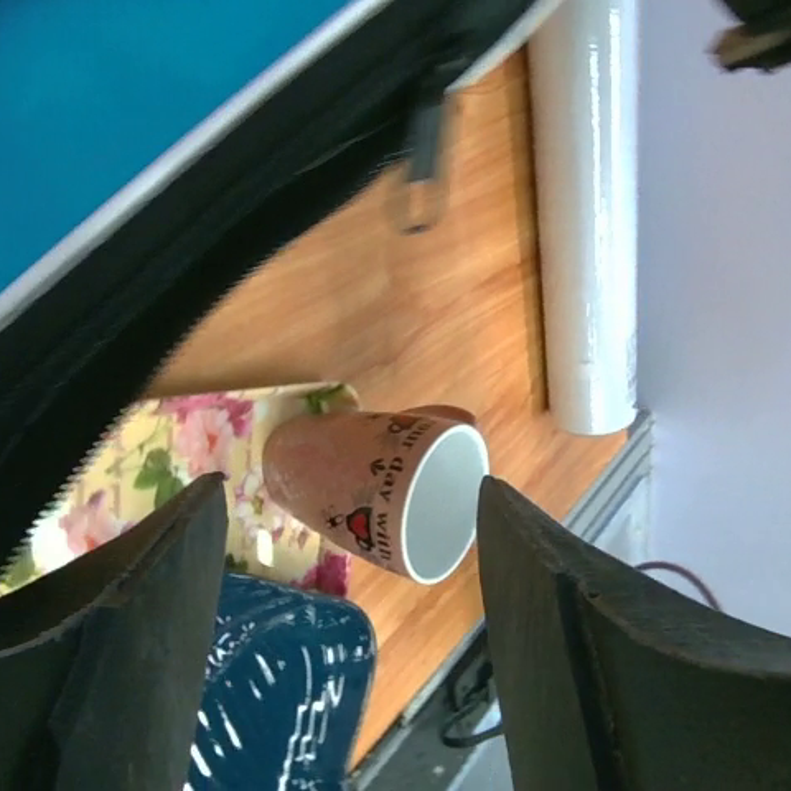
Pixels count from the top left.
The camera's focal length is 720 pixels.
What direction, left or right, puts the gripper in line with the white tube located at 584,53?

right

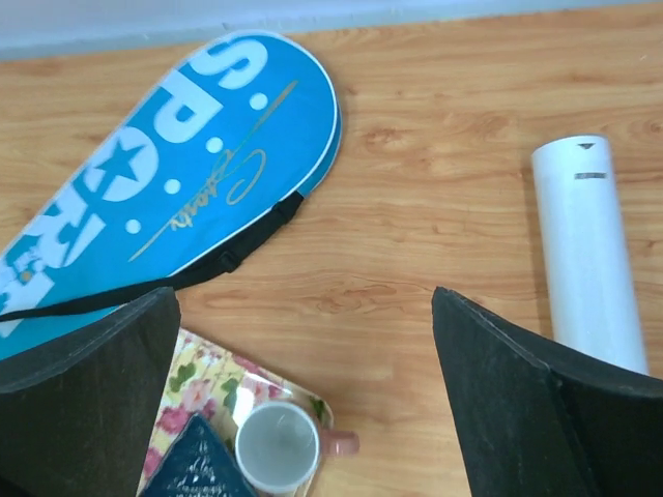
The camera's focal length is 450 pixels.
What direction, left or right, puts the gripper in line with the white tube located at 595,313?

right

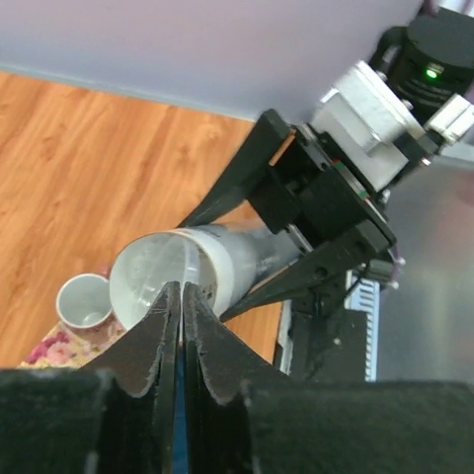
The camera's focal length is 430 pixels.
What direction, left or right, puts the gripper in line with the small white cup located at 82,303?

left

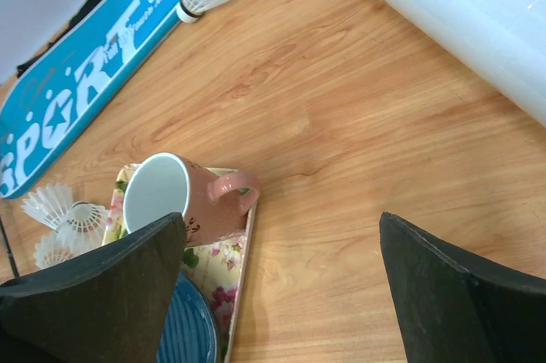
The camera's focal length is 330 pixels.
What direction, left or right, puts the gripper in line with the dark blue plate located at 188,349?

left

